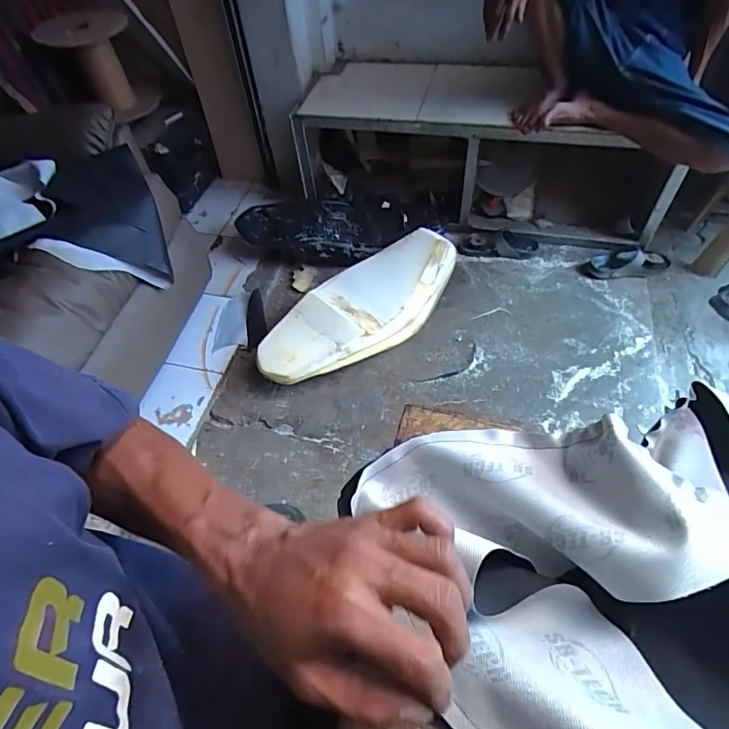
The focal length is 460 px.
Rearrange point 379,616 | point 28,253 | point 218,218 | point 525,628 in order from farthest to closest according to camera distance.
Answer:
point 218,218, point 28,253, point 525,628, point 379,616

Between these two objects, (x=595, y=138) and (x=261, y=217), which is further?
(x=261, y=217)

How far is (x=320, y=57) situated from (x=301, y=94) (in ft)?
0.639

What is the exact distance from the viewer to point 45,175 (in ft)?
3.466

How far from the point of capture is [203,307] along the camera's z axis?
57.76 inches

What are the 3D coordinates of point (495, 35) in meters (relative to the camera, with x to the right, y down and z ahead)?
(0.312, -0.786, 1.106)

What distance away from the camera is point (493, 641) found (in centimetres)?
29.7

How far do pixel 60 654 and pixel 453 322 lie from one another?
1321 mm

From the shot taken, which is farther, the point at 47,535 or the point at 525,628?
the point at 525,628

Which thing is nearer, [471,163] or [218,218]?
[471,163]

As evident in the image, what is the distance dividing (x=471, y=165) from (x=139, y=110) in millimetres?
1133

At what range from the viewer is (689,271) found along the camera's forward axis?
1.710 meters

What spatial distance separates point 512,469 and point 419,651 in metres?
0.179

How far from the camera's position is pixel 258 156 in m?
1.709

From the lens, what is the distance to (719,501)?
0.364m

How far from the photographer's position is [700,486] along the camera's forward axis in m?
0.372

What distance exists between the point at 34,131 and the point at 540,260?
1473 mm

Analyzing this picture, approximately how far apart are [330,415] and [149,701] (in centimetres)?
98.4

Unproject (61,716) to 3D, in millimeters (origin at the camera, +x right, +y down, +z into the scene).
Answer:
(-140, 163, 214)

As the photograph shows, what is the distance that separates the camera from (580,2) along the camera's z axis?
4.142 ft

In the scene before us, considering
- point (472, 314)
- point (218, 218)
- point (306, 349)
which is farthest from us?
point (218, 218)

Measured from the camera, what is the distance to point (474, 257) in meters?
1.595

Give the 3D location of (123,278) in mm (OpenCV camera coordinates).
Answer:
(-559, -200, 1071)
